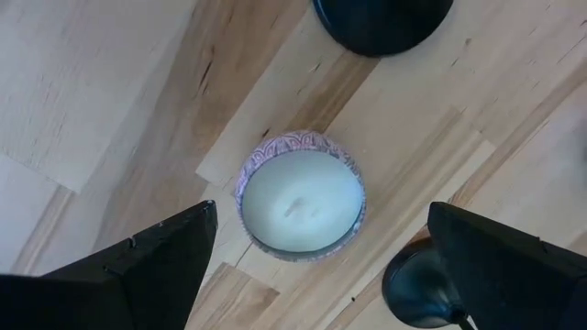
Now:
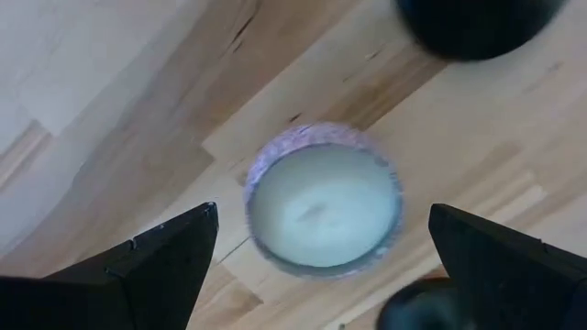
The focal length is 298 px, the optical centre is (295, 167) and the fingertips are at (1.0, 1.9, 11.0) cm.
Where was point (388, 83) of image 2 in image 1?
[335, 86]
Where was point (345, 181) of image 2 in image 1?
[314, 177]
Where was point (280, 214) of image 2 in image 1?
[268, 214]
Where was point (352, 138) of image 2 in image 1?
[309, 142]
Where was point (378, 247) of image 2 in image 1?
[355, 223]
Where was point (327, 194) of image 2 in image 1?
[303, 190]
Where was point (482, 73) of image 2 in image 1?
[410, 61]
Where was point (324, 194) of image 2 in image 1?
[300, 191]
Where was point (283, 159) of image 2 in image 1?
[258, 170]
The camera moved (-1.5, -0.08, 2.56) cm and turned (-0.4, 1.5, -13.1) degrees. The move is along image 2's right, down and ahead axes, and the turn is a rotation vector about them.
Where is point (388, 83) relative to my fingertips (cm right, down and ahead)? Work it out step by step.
In image 1: (335, 86)
Lens distortion: small
With the camera's turn undone = (335, 86) rotated by (0.4, -1.5, 13.1) degrees = (345, 94)
Disparity in x = 345 - 388 = -43 px
Pixels from centre = 345 - 295 = 50 px
Depth = (focal length * move right - pixels from centre * move ahead) / disparity = (298 * (-1.5) - 50 * 2.56) / (-43) = (-447 - 128) / (-43) = -575 / (-43) = 13.4 cm
Right of the camera = (x - centre x) * depth / focal length = (388 - 295) * 13.4 / 298 = 4.2 cm
Down from the camera = (y - centre y) * depth / focal length = (83 - 167) * 13.4 / 298 = -3.8 cm
Offset = (right, down, depth) - fingertips = (4.2, -3.8, 13.4) - (1.0, 1.9, 11.0) = (3.2, -5.7, 2.4) cm
Between the fingers? no
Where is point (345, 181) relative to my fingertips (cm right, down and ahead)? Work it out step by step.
In image 1: (314, 177)
Lens distortion: small
With the camera's turn undone = (314, 177) rotated by (0.4, -1.5, 13.1) degrees = (304, 178)
Disparity in x = 304 - 345 = -41 px
Pixels from centre = 304 - 295 = 9 px
Depth = (focal length * move right - pixels from centre * move ahead) / disparity = (298 * (-1.5) - 9 * 2.56) / (-41) = (-447 - 23.04) / (-41) = -470.04 / (-41) = 11.5 cm
Right of the camera = (x - centre x) * depth / focal length = (345 - 295) * 11.5 / 298 = 1.9 cm
Down from the camera = (y - centre y) * depth / focal length = (181 - 167) * 11.5 / 298 = 0.5 cm
Offset = (right, down, depth) - fingertips = (1.9, 0.5, 11.5) - (1.0, 1.9, 11.0) = (0.9, -1.4, 0.5) cm
Between the fingers? maybe
